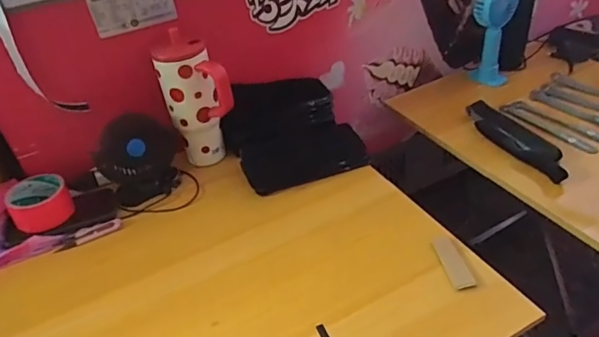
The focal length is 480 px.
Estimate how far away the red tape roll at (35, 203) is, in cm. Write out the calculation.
Endpoints: (9, 216), (69, 190)
Actual size: about 10.1 cm
Size in pixels = sqrt((69 - 9)^2 + (216 - 190)^2) = 65 px
Distance = focal length * actual size / size in pixels = 480 * 10.1 / 65 = 74.6 cm
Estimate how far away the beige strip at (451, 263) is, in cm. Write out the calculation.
Endpoints: (439, 237), (467, 288)
Actual size: about 7.4 cm
Size in pixels = sqrt((467 - 439)^2 + (288 - 237)^2) = 58 px
Distance = focal length * actual size / size in pixels = 480 * 7.4 / 58 = 61.2 cm
